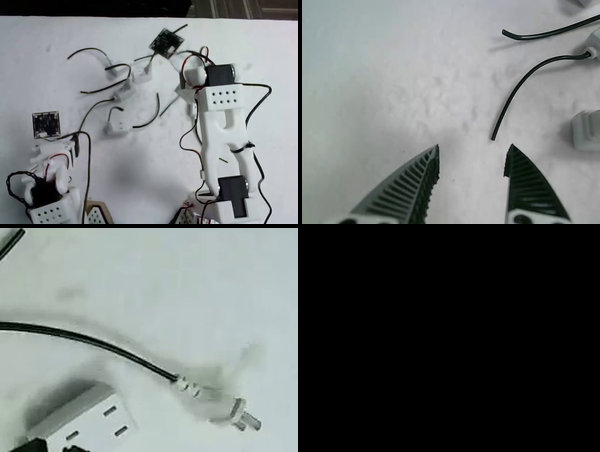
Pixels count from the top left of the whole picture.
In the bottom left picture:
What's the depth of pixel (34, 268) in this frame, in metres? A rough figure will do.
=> 0.25m
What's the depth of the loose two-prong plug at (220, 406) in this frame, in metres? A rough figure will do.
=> 0.30m
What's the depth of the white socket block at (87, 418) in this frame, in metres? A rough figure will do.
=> 0.25m
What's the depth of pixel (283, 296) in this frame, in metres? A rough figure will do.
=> 0.32m
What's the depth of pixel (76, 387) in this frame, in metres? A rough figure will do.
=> 0.26m
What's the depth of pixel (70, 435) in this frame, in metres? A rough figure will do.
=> 0.25m
